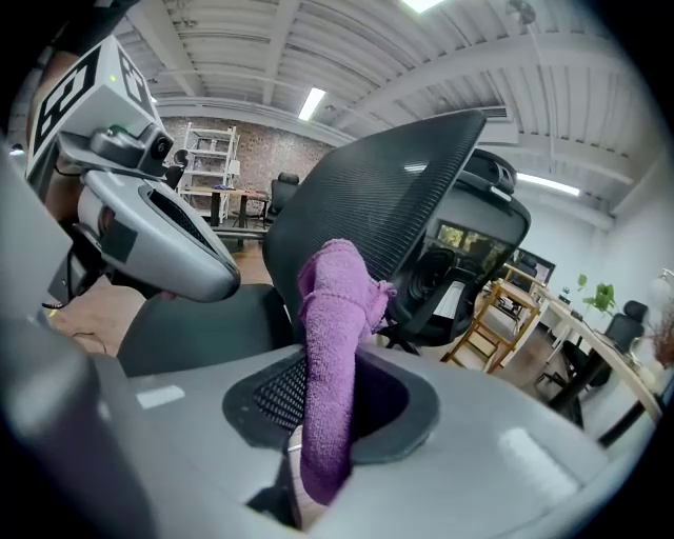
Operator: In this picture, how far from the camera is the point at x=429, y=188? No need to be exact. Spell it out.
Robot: thirteen centimetres
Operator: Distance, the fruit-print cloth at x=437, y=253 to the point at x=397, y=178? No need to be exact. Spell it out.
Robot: no fruit-print cloth in this image
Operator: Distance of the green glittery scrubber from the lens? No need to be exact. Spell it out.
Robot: green glittery scrubber not found
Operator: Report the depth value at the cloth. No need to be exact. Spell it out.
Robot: nine centimetres
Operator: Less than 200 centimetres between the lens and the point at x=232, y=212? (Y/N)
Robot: N
